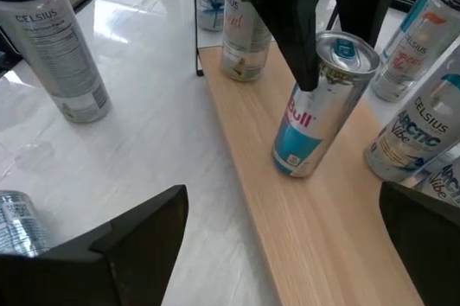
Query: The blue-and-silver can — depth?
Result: 20.6 cm
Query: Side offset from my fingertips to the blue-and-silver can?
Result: right: 3.1 cm
